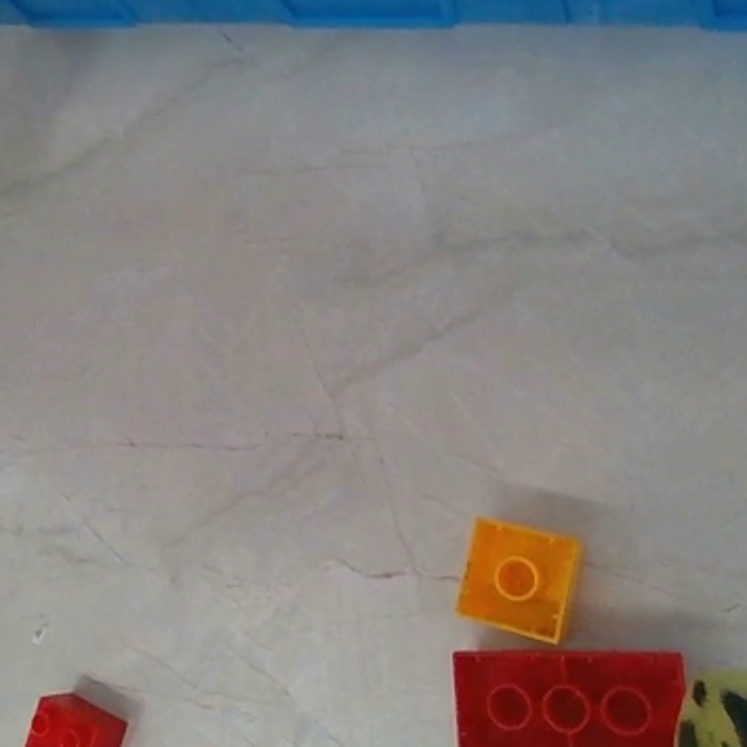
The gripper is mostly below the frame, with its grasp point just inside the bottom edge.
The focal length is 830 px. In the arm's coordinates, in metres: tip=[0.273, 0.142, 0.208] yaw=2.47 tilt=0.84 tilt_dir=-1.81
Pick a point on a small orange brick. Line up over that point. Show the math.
Small orange brick: at (518, 579)
Going straight down, the gripper lands at: (523, 673)
Offset right in the image ≈ 0.001 m
Offset up in the image ≈ 0.028 m
Image right, in the arm's axes = (cos(yaw), sin(yaw)) = (cos(2.47), sin(2.47)) = (-0.783, 0.622)
Image up, in the arm's axes = (-sin(yaw), cos(yaw)) = (-0.622, -0.783)
Move = offset right · image right + offset up · image up = 0.001 · (-0.783, 0.622) + 0.028 · (-0.622, -0.783) = (-0.018, -0.021) m
Target = tip + move = (0.273, 0.142) + (-0.018, -0.021) = (0.255, 0.121) m
Distance to move = √((-0.018)² + (-0.021)²) = 0.028 m
Lined up before moving (within 0.02 m)? 0.028 ≥ 0.02, so no
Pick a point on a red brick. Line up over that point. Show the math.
Red brick: at (567, 710)
Going straight down, the gripper lands at: (523, 673)
Offset right in the image ≈ 0.011 m
Offset up in the image ≈ -0.010 m
Image right, in the arm's axes = (cos(yaw), sin(yaw)) = (cos(2.47), sin(2.47)) = (-0.783, 0.622)
Image up, in the arm's axes = (-sin(yaw), cos(yaw)) = (-0.622, -0.783)
Move = offset right · image right + offset up · image up = 0.011 · (-0.783, 0.622) + (-0.010) · (-0.622, -0.783) = (-0.002, 0.015) m
Target = tip + move = (0.273, 0.142) + (-0.002, 0.015) = (0.271, 0.157) m
Distance to move = √((-0.002)² + 0.015²) = 0.015 m
Lined up before moving (within 0.02 m)? 0.015 < 0.02, so yes
